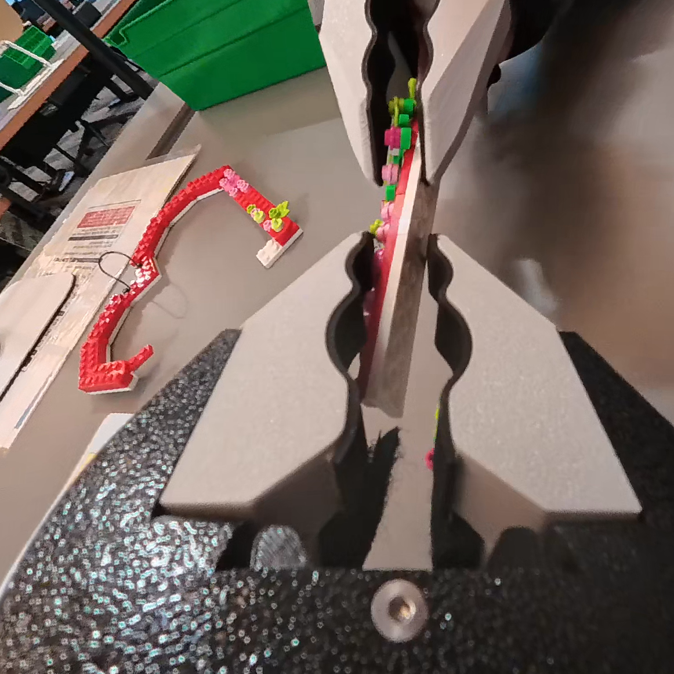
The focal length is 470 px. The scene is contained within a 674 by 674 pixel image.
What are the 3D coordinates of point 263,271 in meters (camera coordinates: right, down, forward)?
(-0.043, -0.043, 0.298)

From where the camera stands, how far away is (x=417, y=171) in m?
0.136

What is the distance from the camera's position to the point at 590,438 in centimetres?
7.1

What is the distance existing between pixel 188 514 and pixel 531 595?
0.145ft

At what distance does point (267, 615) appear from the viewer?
0.178 ft

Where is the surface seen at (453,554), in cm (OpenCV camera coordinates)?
(3.9, 6.9, 15.5)

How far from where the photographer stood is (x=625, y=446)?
69 mm

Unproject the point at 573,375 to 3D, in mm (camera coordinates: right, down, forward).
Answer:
(43, 7, 81)

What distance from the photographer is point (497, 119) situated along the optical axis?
0.237 meters

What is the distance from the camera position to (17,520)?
322 millimetres

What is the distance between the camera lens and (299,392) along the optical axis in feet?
0.275

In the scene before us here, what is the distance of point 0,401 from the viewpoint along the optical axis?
0.425 m

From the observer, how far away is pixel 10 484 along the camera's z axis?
34.8cm
